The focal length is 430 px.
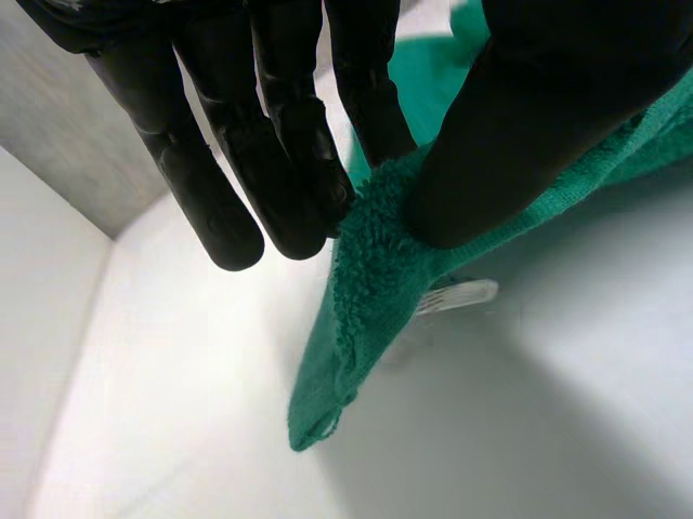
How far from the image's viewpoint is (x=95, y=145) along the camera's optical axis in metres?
0.616

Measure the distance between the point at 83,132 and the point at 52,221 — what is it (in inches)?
5.72

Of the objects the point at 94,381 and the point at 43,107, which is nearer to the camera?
the point at 94,381

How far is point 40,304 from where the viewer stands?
0.425 metres

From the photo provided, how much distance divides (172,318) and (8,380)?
0.135 metres

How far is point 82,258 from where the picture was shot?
548 millimetres

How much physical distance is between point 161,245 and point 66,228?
16.9 cm

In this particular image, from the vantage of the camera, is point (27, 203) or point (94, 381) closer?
point (94, 381)

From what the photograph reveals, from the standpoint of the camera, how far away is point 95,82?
0.584 meters

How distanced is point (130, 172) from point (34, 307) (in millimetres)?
297

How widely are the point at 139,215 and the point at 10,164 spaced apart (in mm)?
174

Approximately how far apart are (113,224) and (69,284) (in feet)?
0.684

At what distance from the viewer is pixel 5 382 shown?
0.335 meters

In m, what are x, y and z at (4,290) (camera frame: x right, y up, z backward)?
(-0.323, -0.026, -0.397)

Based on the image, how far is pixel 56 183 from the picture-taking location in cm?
62.1

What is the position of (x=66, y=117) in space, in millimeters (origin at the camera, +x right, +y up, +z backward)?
(-393, 205, -590)

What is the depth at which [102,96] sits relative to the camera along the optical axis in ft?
1.944

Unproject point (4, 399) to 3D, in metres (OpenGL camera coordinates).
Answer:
(-0.264, -0.105, -0.325)

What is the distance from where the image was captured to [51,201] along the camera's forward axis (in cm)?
57.8

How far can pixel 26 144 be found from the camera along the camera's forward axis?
0.587 meters
